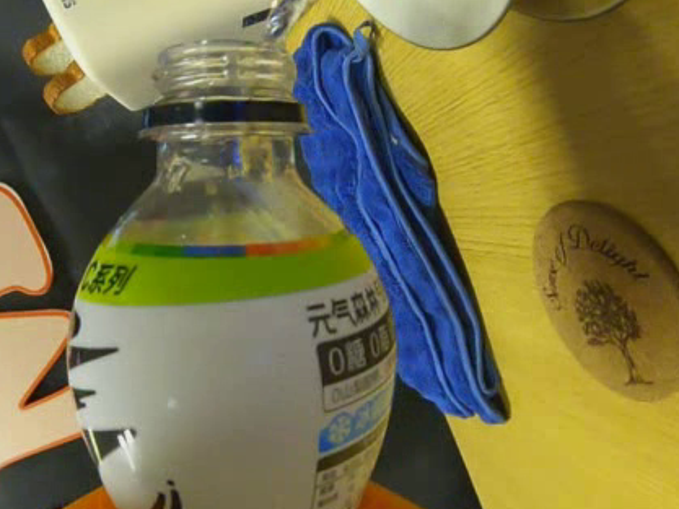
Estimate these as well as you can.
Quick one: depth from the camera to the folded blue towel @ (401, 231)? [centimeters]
30.9
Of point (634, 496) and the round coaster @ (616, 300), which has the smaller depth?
round coaster @ (616, 300)
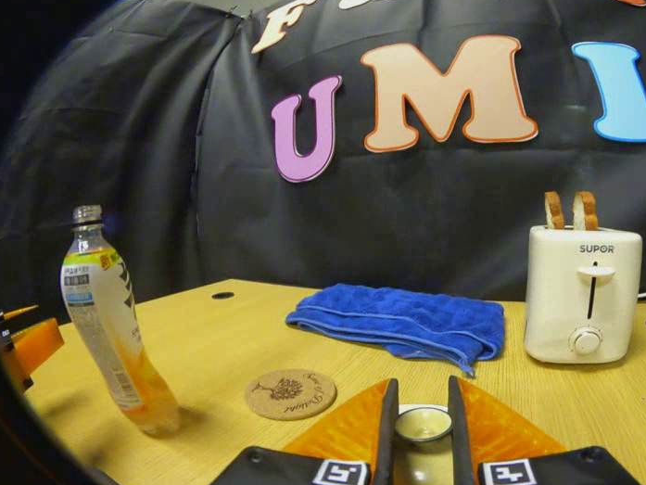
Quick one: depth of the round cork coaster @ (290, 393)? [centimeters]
26.6
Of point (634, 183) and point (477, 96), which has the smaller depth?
point (634, 183)
